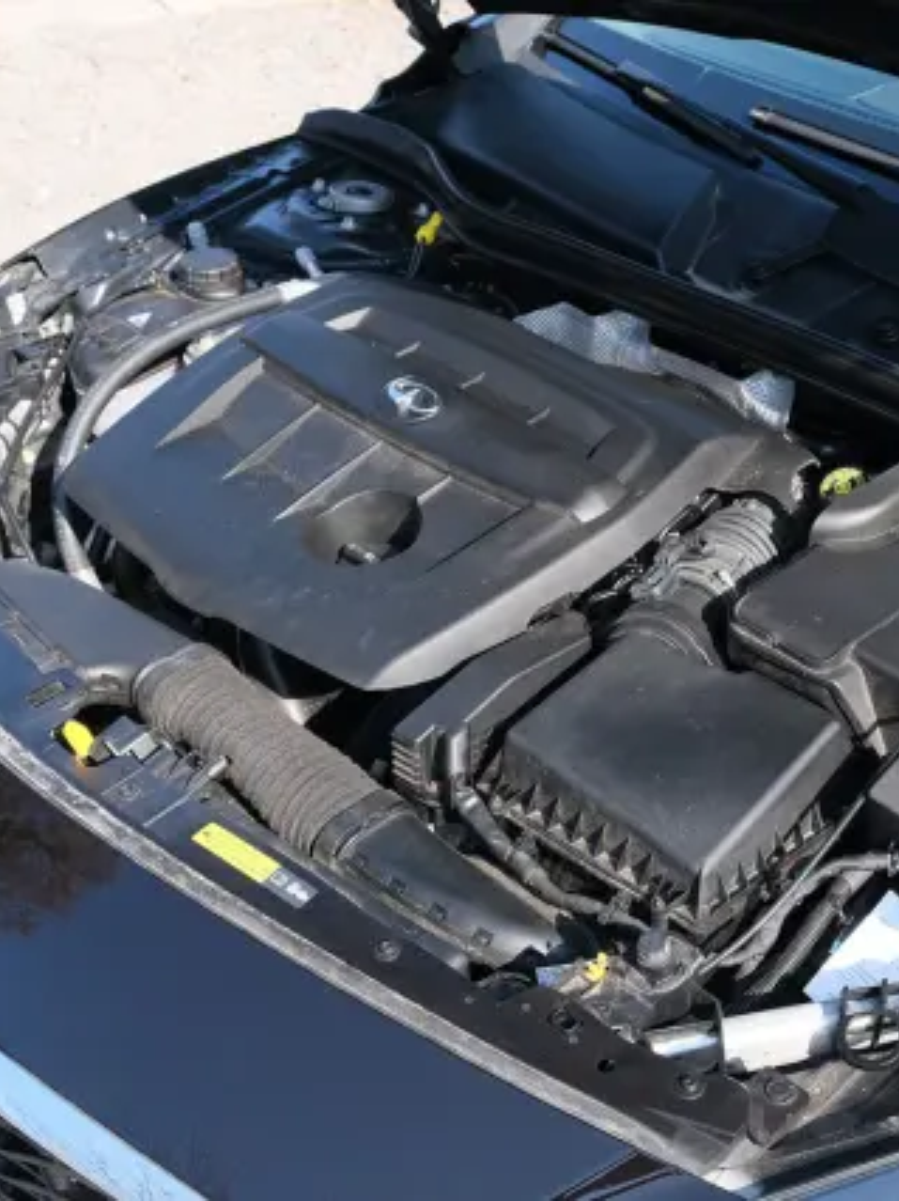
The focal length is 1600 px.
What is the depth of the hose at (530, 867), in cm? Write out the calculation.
Endpoints: (453, 786), (638, 932)
True size ≈ 17.6 cm
Size in pixels = √((638 - 453)² + (932 - 786)²) = 236 px
Depth = focal length · true size / size in pixels = 1600 · 17.6 / 236 = 119.3 cm
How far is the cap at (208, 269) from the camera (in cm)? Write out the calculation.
Endpoints: (172, 273), (244, 273)
True size ≈ 7.8 cm
Size in pixels = 244 - 172 = 72 px
Depth = focal length · true size / size in pixels = 1600 · 7.8 / 72 = 173.3 cm
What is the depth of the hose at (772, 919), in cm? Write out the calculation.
Endpoints: (717, 967), (879, 852)
True size ≈ 14.6 cm
Size in pixels = √((879 - 717)² + (967 - 852)²) = 199 px
Depth = focal length · true size / size in pixels = 1600 · 14.6 / 199 = 117.4 cm
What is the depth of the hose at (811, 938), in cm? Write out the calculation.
Endpoints: (862, 870), (756, 997)
True size ≈ 12.5 cm
Size in pixels = √((862 - 756)² + (997 - 870)²) = 165 px
Depth = focal length · true size / size in pixels = 1600 · 12.5 / 165 = 121.2 cm
